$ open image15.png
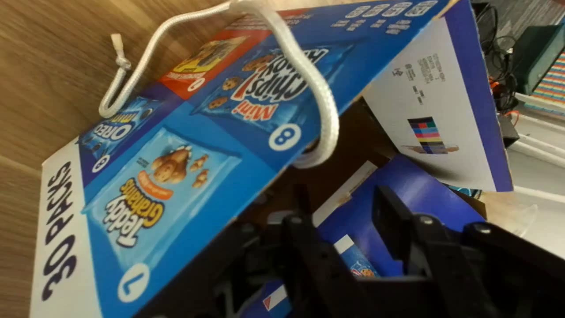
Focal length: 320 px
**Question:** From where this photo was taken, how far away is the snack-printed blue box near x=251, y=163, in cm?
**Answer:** 13.5 cm

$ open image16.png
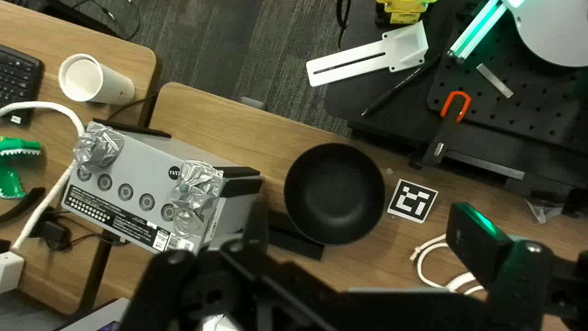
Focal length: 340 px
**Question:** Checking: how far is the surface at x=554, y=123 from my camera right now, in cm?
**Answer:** 44.8 cm

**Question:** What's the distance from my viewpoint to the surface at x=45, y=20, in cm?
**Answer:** 77.1 cm

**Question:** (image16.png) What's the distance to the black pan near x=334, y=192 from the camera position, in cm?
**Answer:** 61.3 cm

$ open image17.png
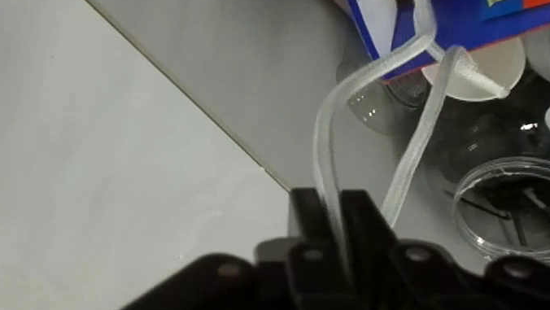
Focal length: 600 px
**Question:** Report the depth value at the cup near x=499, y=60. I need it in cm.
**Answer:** 52.2 cm

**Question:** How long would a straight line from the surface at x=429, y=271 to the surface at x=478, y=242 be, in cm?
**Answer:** 56.2 cm

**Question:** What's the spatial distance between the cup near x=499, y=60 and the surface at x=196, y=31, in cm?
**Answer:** 26.7 cm

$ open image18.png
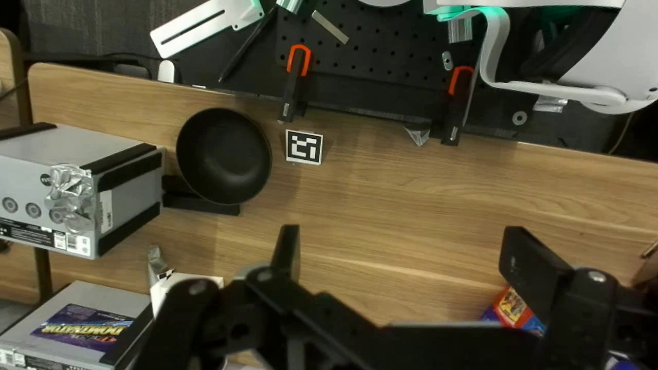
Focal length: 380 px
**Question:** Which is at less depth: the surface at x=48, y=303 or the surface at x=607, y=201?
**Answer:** The surface at x=607, y=201

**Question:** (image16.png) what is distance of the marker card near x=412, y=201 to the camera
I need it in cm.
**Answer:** 57.7 cm

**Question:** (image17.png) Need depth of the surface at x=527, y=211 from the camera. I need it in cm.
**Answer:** 65.9 cm

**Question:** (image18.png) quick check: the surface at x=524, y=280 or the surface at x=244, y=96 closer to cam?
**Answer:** The surface at x=524, y=280

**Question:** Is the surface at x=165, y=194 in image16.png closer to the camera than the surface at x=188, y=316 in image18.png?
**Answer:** No

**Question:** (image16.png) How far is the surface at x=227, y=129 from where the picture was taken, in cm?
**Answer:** 67.4 cm

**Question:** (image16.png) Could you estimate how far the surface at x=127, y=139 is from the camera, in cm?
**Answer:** 48.5 cm

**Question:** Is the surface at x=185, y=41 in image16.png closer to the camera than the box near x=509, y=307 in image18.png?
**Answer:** No

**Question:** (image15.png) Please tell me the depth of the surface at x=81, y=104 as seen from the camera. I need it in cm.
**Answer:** 28.4 cm

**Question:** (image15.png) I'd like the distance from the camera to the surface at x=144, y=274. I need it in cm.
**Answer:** 12.3 cm

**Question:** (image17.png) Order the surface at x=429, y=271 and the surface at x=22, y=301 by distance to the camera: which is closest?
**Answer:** The surface at x=429, y=271

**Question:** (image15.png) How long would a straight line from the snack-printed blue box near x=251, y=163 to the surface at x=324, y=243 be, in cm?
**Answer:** 4.8 cm

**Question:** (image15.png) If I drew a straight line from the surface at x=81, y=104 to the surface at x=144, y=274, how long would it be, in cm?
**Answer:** 22.4 cm

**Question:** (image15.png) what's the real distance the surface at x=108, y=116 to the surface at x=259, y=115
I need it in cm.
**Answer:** 18.0 cm

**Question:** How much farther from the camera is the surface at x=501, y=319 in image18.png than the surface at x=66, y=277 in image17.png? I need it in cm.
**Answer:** 32.9 cm

